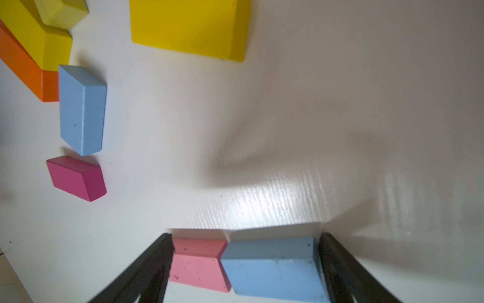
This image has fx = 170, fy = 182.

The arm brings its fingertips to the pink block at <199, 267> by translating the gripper 0.032 m to the left, 0.033 m down and 0.008 m forward.
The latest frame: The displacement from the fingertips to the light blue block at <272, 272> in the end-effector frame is 0.016 m to the right, 0.015 m down and 0.004 m back.
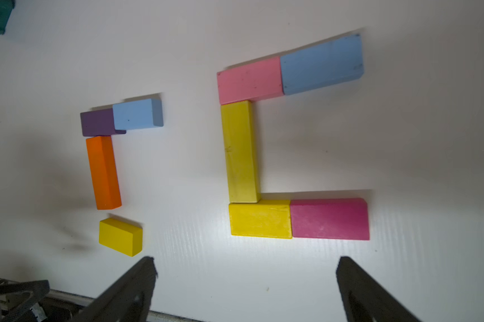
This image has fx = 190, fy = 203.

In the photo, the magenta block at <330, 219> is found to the right of the gripper.
